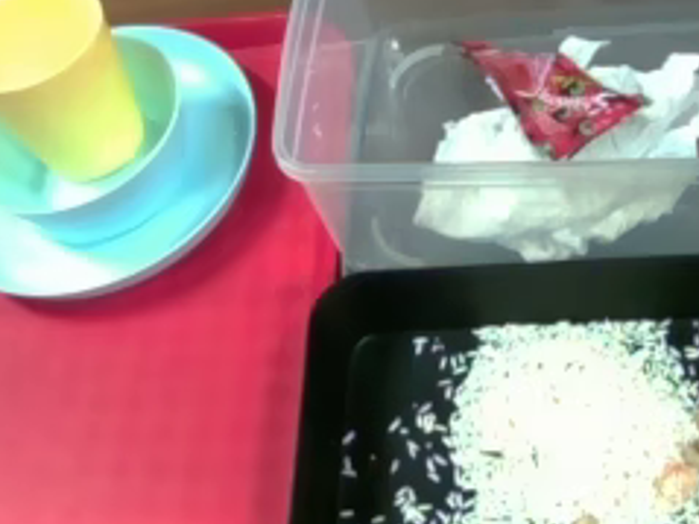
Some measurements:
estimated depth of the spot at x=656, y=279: 41cm
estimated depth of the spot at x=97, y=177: 53cm
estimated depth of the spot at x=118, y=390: 47cm
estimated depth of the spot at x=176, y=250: 48cm
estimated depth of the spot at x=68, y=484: 45cm
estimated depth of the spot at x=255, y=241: 50cm
